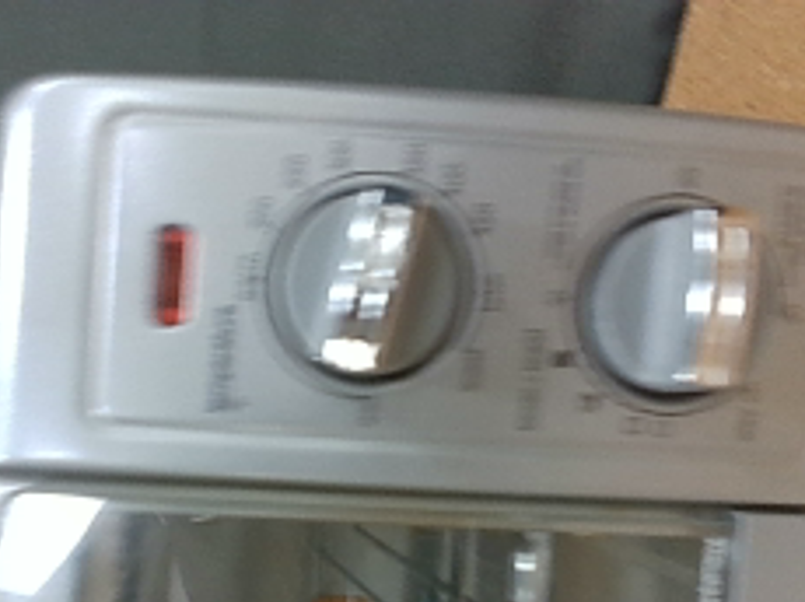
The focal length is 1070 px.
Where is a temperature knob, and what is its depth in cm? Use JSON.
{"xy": [670, 292], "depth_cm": 20.3}
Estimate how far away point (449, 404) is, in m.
0.209
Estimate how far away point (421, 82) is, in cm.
46.6
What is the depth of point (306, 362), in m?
0.206
